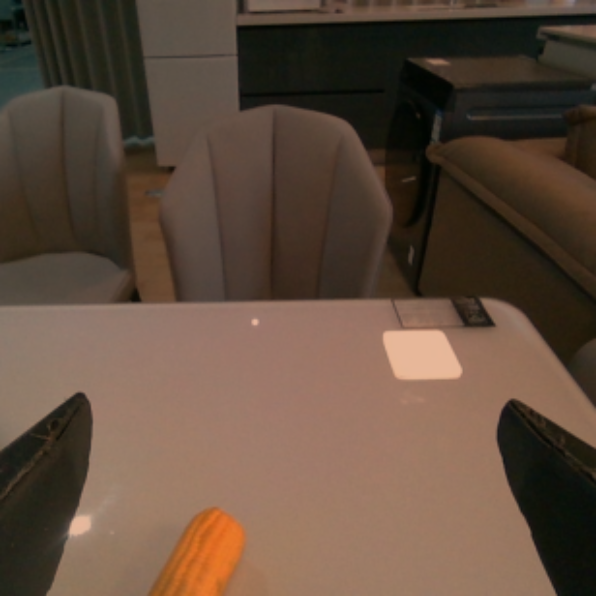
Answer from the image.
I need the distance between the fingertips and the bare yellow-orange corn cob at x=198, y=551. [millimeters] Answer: around 323 millimeters
